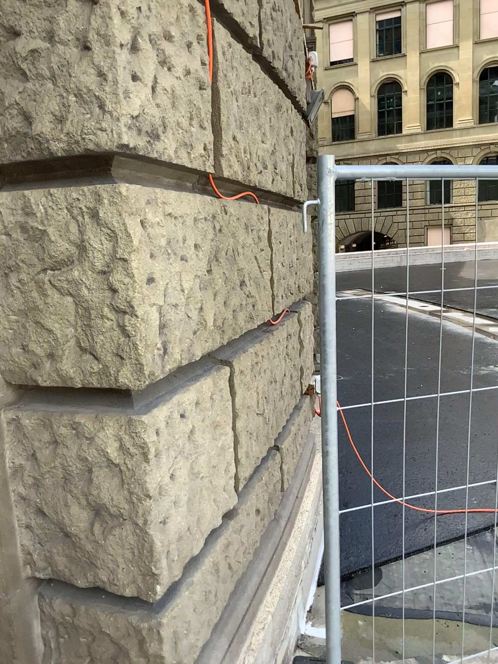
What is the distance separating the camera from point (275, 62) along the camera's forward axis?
239cm

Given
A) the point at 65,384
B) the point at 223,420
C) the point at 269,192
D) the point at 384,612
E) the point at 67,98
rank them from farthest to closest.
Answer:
the point at 384,612 → the point at 269,192 → the point at 223,420 → the point at 65,384 → the point at 67,98

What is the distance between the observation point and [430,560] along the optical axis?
2830mm

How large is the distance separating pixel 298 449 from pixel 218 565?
121 cm

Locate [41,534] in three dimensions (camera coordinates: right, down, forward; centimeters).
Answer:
(-52, 51, 138)

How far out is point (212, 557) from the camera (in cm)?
161

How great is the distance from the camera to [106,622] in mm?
1361

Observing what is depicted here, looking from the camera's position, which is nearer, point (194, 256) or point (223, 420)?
point (194, 256)

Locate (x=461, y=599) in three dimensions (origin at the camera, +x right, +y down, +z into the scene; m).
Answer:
(0.98, 1.25, 2.56)

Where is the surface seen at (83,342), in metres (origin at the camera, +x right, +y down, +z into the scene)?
(-0.37, 0.03, 1.24)

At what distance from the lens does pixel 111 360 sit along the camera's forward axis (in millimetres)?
1216

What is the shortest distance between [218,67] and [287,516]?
1.87m

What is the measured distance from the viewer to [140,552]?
1295mm

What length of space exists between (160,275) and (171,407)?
33cm

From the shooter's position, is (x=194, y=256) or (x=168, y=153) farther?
(x=194, y=256)

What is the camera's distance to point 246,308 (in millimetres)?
1948

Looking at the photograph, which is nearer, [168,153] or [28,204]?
[28,204]

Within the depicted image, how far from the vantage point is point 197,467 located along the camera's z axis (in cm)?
151

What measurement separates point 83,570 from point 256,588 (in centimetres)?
88

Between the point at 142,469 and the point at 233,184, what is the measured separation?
1014 millimetres

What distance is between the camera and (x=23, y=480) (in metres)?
1.36

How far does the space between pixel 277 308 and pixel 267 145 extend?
2.24 feet

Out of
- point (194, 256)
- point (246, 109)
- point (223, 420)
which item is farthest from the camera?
point (246, 109)
